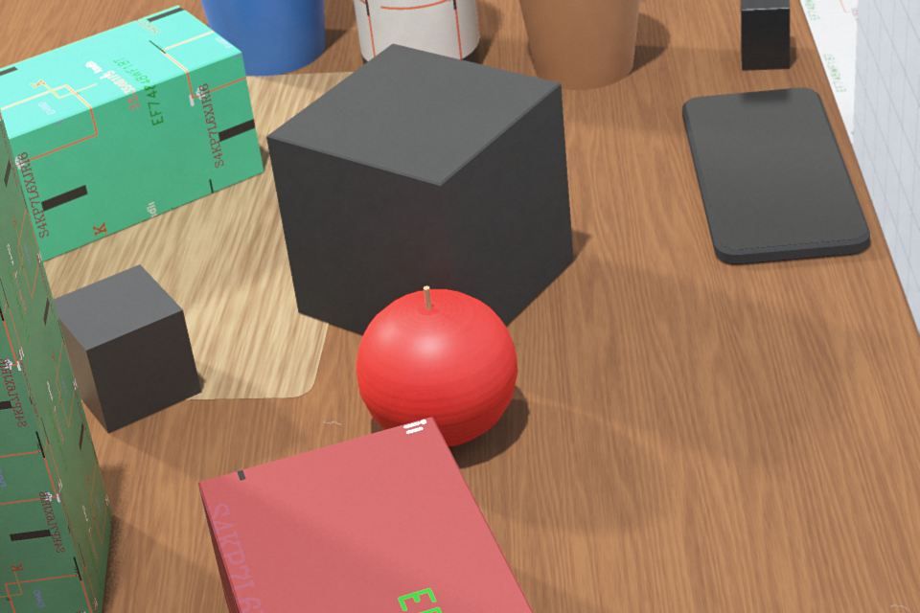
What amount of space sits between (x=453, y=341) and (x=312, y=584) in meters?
0.146

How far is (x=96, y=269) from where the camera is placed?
89.7 centimetres

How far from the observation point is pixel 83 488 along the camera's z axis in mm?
695

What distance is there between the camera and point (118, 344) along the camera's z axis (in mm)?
771

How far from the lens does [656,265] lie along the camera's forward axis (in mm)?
854

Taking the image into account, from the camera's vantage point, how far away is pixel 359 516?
63.7 cm

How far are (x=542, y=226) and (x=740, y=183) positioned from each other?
4.70 inches

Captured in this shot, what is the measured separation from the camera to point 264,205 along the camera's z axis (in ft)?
3.053

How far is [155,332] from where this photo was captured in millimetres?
778

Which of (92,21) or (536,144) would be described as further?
(92,21)

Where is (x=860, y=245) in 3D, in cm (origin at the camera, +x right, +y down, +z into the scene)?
(18.5, -2.8, 84.2)

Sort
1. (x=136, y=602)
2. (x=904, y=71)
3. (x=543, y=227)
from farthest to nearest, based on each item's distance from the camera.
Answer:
(x=904, y=71) > (x=543, y=227) > (x=136, y=602)

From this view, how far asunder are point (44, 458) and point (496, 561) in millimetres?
164

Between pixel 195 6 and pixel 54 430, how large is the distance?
20.83 inches

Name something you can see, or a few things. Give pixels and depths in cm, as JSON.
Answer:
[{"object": "phone", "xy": [772, 177], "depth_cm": 89.1}]

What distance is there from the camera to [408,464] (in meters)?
0.658

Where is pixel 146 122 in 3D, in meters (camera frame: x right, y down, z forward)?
(-0.156, -0.092, 0.903)

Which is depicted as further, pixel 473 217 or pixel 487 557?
pixel 473 217
